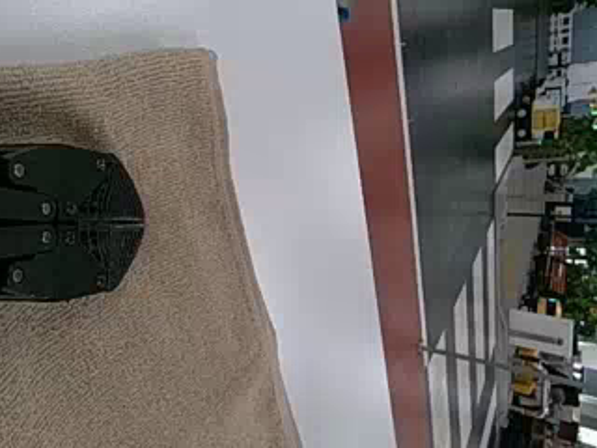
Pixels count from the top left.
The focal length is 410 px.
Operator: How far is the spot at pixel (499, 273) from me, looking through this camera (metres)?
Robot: 6.59 metres
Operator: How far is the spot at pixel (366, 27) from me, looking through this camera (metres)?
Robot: 2.36 metres
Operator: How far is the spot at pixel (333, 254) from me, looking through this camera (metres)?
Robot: 0.39 metres
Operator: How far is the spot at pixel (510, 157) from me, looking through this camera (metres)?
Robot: 7.42 metres
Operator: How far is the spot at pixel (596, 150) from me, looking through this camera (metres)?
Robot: 7.54 metres
